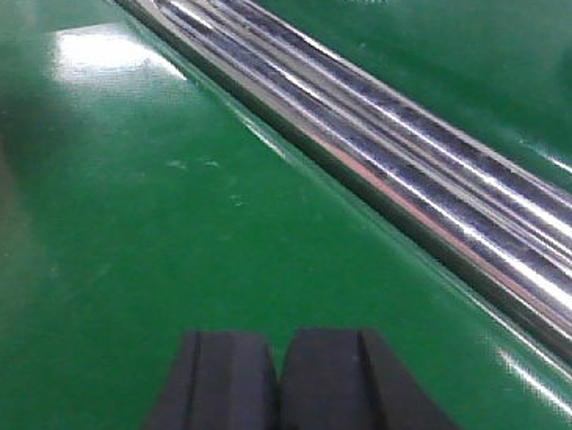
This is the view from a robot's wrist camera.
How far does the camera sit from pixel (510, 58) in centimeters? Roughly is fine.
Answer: 47
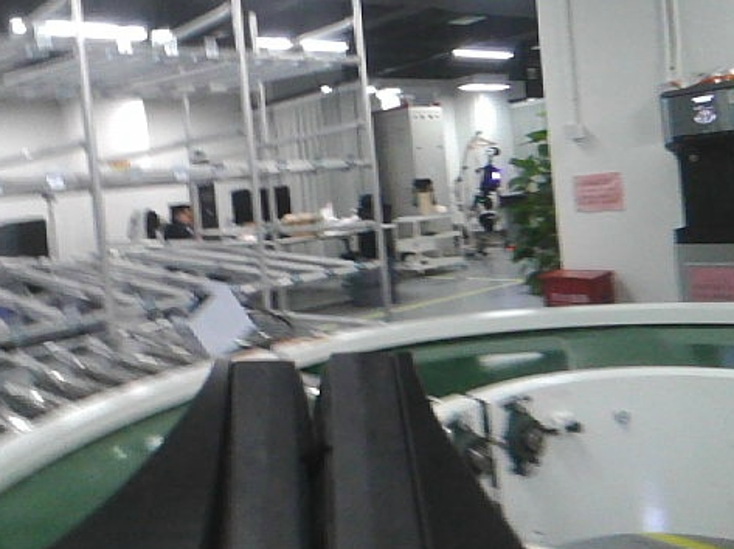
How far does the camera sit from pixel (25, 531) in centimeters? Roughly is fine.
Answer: 88
